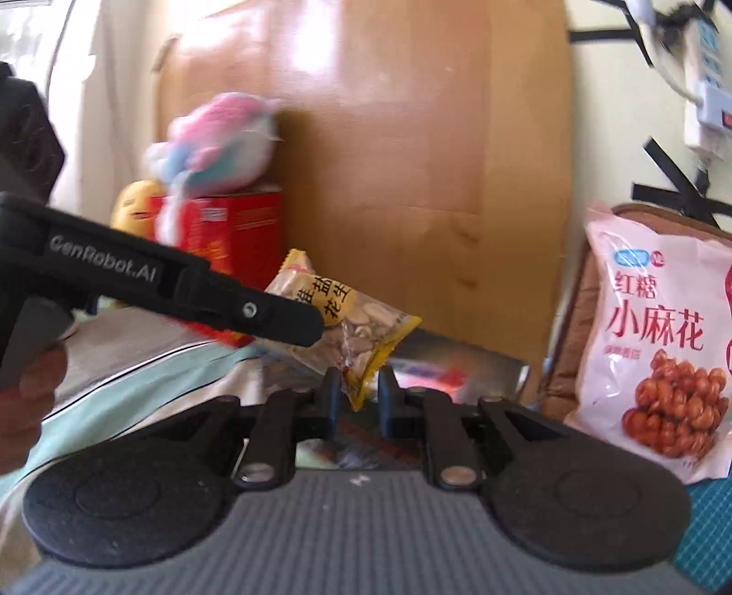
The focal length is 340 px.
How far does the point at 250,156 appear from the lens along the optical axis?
1.123ft

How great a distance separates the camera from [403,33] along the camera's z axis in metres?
0.282

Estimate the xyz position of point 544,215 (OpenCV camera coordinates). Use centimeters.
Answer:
(16.7, -7.3, 27.0)

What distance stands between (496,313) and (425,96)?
0.229 meters

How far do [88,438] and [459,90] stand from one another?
452 millimetres

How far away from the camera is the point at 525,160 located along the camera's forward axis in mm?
268

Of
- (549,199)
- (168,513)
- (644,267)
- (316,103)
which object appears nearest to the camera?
(168,513)

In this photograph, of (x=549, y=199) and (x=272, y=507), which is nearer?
(x=272, y=507)

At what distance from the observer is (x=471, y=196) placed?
0.297m

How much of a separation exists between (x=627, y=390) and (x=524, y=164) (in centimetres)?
21.2

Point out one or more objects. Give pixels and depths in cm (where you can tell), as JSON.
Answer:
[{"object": "red box", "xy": [237, 229], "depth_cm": 35.8}, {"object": "bin", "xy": [462, 362]}, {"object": "pink snack bag", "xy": [659, 348]}]

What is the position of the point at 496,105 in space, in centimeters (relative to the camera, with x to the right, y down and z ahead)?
(13.0, -18.1, 26.9)

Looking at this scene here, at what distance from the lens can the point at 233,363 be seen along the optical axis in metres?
0.359

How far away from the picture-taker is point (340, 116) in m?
0.343

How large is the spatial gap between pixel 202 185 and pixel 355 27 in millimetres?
252

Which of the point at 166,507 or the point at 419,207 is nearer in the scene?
the point at 166,507

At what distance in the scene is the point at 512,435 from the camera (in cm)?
6.7

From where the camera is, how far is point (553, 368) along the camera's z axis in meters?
0.300
